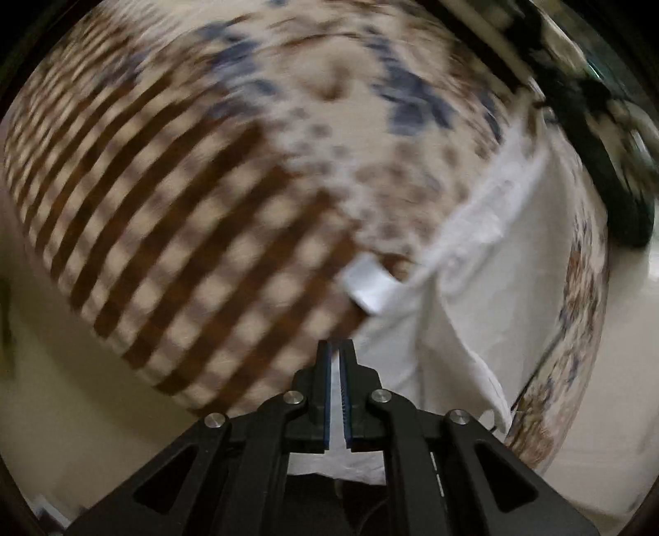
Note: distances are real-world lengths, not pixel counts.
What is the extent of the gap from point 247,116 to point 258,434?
16.3 centimetres

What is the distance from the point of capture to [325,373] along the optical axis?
9.2 centimetres

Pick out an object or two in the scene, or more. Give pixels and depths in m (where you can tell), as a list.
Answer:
- white garment (461, 297): 0.179 m
- floral blanket (330, 136): 0.141 m
- pale floor (62, 391)

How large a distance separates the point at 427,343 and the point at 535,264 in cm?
18.0

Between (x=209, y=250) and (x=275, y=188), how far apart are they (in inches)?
1.98

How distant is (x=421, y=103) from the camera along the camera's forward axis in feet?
0.543

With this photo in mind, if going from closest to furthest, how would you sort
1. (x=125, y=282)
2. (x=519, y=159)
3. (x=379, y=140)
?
1. (x=125, y=282)
2. (x=379, y=140)
3. (x=519, y=159)

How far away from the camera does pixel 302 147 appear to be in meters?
0.136

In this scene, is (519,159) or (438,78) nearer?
(438,78)

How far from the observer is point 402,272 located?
15.8 centimetres

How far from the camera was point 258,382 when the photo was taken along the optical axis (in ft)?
0.442

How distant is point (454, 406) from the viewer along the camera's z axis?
15.9 centimetres

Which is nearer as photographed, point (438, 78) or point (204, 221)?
point (204, 221)

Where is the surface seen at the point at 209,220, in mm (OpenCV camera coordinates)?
(-66, -33, 122)

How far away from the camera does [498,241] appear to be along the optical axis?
0.621ft

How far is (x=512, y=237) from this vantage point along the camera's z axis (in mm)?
197

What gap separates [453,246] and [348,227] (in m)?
0.086

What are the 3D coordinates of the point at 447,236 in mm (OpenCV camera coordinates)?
(86, -33, 170)
